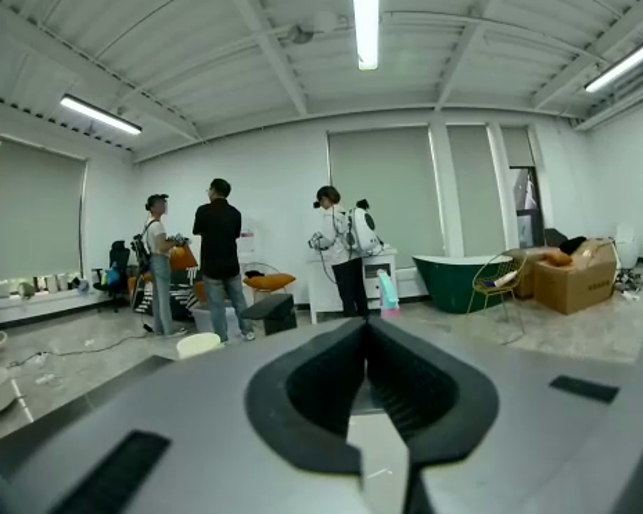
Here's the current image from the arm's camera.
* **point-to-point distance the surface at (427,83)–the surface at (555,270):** 8.8 feet
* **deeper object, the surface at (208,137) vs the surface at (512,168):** the surface at (208,137)
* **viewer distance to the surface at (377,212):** 9.0 feet
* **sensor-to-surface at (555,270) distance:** 4.3 feet
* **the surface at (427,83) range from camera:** 6.0 feet
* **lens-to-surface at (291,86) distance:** 6.1 feet
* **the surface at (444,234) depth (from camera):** 8.4 feet
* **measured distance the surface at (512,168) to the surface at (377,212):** 7.6 feet
